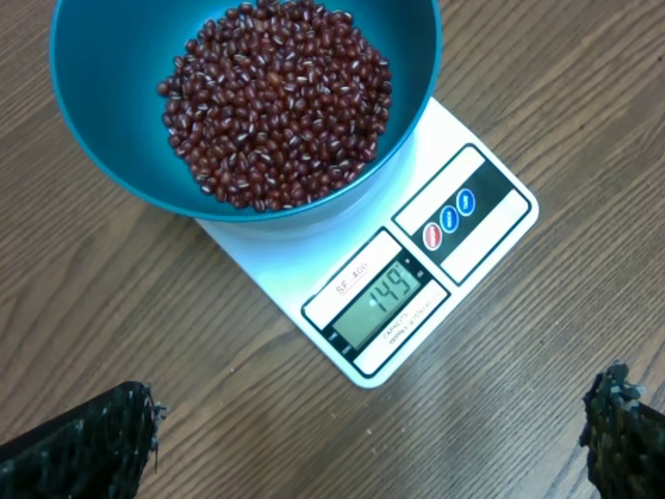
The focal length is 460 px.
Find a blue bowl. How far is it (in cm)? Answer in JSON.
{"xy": [119, 34], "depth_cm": 22.5}
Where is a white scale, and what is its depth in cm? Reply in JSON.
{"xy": [371, 262], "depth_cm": 25.9}
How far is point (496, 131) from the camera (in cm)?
29.7
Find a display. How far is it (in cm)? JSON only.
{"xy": [394, 288], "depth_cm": 26.0}
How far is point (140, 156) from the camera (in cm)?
22.2
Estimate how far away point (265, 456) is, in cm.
25.9
